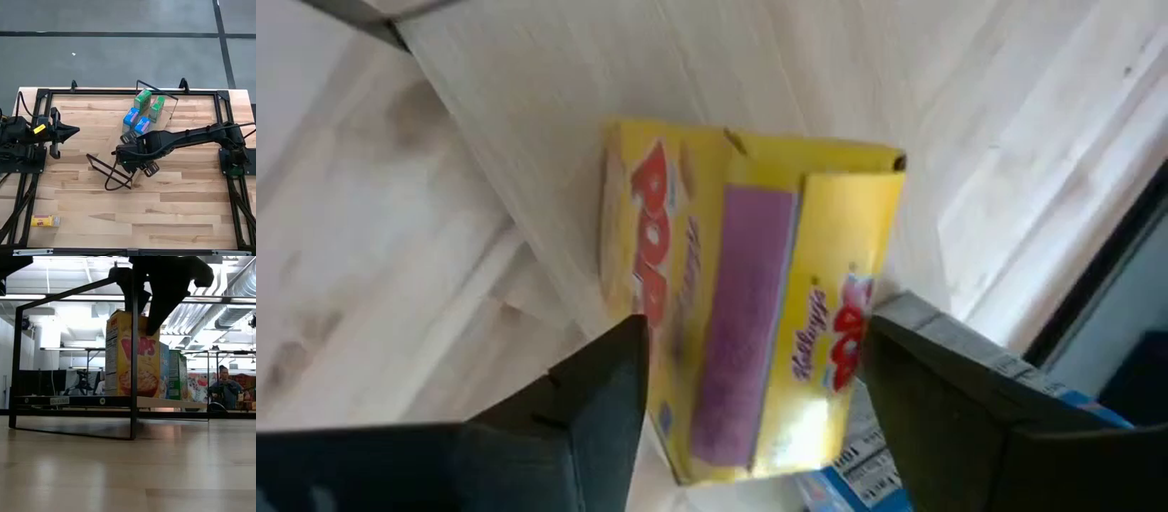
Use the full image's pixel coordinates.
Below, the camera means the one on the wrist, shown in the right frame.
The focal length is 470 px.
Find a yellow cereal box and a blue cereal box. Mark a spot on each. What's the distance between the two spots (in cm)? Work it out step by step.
Yellow cereal box: pixel (747, 291), depth ≈ 8.3 cm
Blue cereal box: pixel (872, 465), depth ≈ 17.3 cm
Gap in the image plane ≈ 8.9 cm
Depth gap = 17.3 - 8.3 = 9.0 cm
Distance = √(gap in the image plane² + depth gap²) = √(8.9² + 9.0²) = 12.7 cm
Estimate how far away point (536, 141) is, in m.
0.174
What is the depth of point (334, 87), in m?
0.182
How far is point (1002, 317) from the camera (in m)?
0.388
